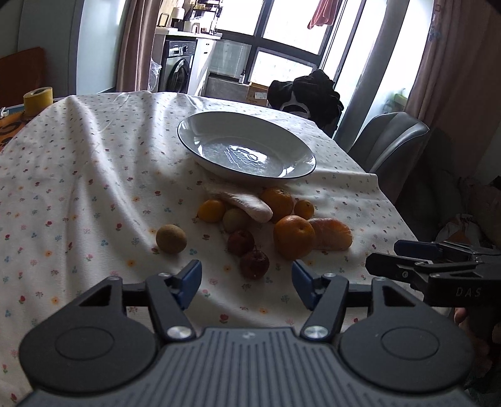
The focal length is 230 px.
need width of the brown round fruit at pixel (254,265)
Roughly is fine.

25 millimetres

